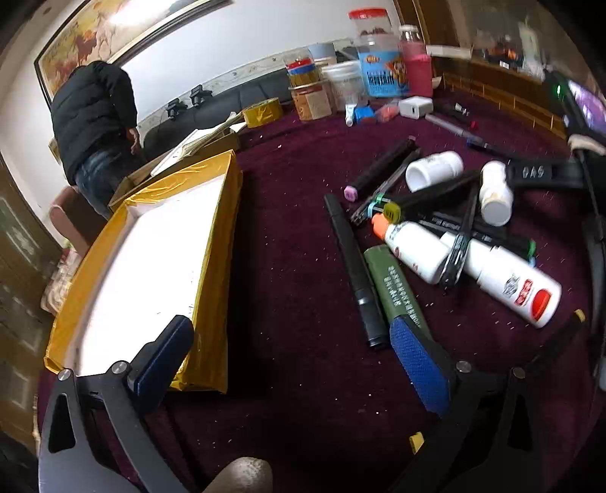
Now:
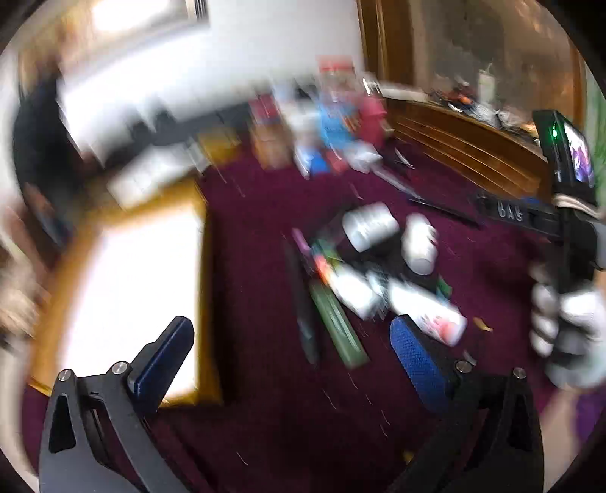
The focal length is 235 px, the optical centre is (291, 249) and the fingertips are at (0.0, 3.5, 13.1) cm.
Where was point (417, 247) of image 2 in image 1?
[489, 189]
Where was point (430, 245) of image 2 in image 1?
[505, 187]
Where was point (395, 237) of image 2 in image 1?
[463, 179]
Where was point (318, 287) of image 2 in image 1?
[370, 243]
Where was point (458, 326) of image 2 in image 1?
[552, 296]
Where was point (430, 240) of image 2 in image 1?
[506, 182]
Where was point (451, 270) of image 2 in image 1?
[534, 223]
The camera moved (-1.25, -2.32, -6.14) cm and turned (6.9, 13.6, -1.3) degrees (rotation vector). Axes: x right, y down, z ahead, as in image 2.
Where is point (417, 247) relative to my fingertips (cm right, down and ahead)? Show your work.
Same point in image 1: (489, 189)
Lens distortion: too large to triangulate
Estimated depth ≈ 23.7 cm
Right of the camera ≈ 14.2 cm
Down from the camera ≈ -0.3 cm
Offset = (right, down, depth) - fingertips = (14.2, -0.3, 23.7) - (0.0, 3.5, 13.1) = (14.2, -3.8, 10.6) cm
Is that point where the fingertips would close? no
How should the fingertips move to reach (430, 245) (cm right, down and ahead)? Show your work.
Same point in image 1: (505, 187)
Lens distortion: too large to triangulate
Estimated depth ≈ 24.5 cm
Right of the camera ≈ 16.5 cm
Down from the camera ≈ -0.5 cm
Offset = (right, down, depth) - fingertips = (16.5, -0.5, 24.5) - (0.0, 3.5, 13.1) = (16.5, -4.0, 11.4) cm
Is that point where the fingertips would close? no
